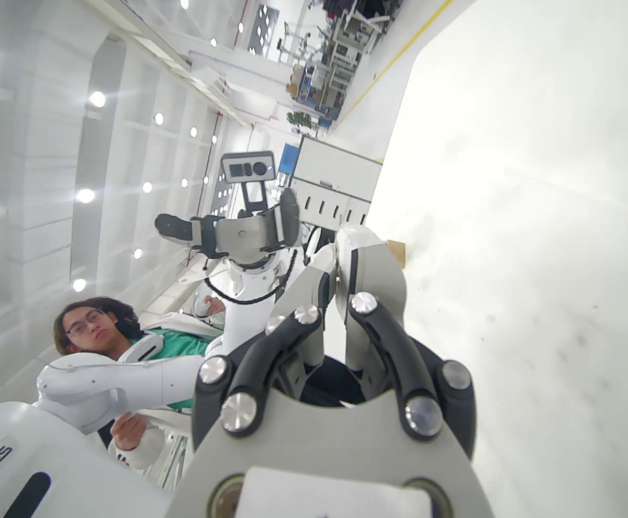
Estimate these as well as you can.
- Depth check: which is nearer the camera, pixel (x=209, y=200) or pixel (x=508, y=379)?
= pixel (x=508, y=379)
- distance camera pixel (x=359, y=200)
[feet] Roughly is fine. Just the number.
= 8
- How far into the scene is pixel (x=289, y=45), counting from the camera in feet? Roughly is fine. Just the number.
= 18
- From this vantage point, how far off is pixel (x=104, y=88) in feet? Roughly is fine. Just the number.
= 10
